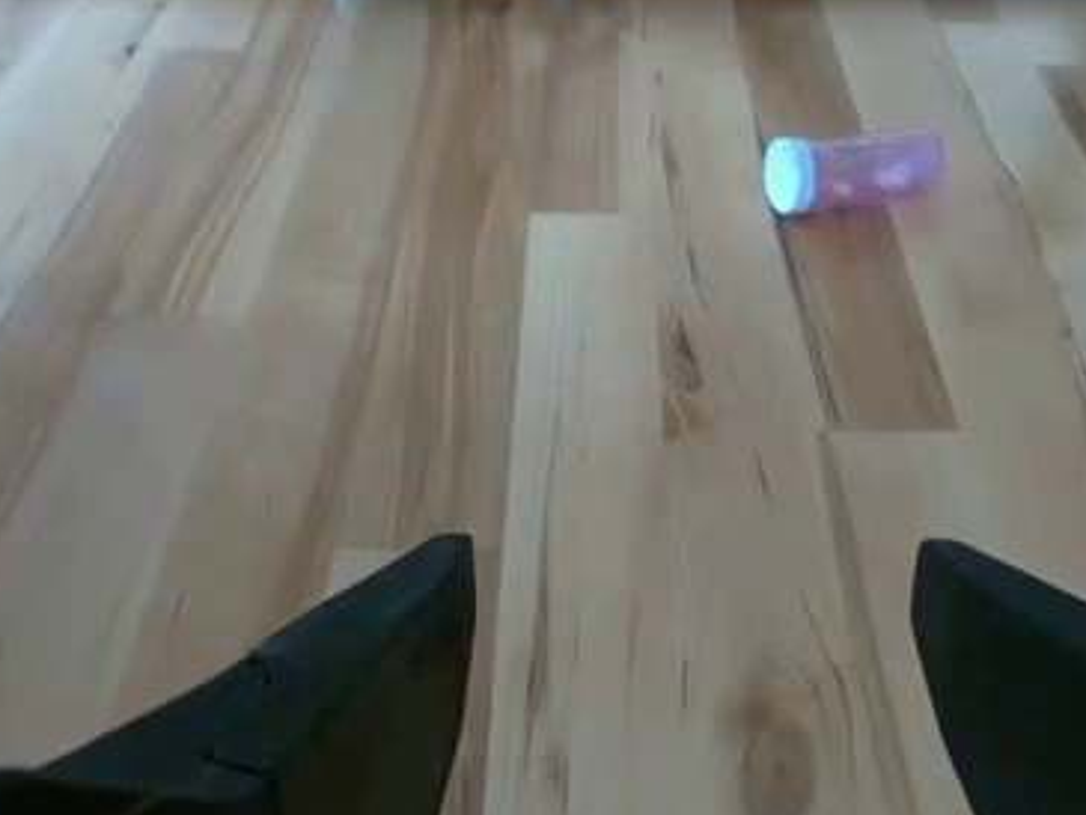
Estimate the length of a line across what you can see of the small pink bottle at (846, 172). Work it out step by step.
Physical size ≈ 6.7 cm
Edges: (765, 177), (943, 168)
Size in pixels = √((943 - 765)² + (177 - 168)²) = 178 px
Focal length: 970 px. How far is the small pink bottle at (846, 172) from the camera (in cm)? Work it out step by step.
Depth = focal length · physical size / size in pixels = 970 · 6.7 / 178 = 36.5 cm
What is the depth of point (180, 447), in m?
0.272
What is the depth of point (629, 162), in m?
0.370
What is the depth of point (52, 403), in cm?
28.1
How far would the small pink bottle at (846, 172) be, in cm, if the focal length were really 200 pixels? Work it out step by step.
Depth = focal length · physical size / size in pixels = 200 · 6.7 / 178 = 7.5 cm
